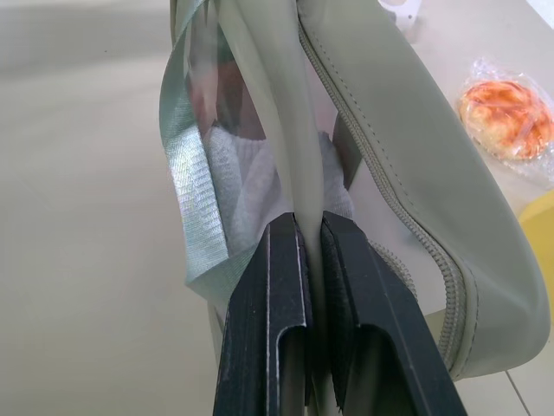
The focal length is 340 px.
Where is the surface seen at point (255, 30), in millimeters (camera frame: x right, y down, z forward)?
(-5, -51, 99)

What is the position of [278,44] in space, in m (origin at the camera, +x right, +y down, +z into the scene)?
(0.001, -0.046, 0.097)

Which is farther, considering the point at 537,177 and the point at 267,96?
the point at 537,177

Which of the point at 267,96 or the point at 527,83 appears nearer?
the point at 267,96

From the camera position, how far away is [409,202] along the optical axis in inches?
3.67

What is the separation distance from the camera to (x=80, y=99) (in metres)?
0.285

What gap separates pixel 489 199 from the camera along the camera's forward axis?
0.096 m

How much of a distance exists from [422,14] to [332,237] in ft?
1.671

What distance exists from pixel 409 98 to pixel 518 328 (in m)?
0.068

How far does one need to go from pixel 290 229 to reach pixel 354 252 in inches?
0.60

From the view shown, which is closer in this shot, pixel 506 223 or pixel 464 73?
pixel 506 223

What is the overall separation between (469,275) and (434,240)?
0.011 m

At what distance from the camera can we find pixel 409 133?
0.325 ft

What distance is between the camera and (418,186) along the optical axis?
95 mm

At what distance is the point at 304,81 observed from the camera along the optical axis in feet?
0.312

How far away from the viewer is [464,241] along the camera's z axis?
0.090 m

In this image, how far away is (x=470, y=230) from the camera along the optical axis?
0.092 metres

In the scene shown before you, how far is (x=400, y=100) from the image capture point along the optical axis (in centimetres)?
10.1

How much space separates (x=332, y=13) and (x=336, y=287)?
0.086m

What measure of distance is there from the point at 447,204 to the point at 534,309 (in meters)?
0.033

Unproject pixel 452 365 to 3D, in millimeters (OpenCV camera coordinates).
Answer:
(42, 37, 80)
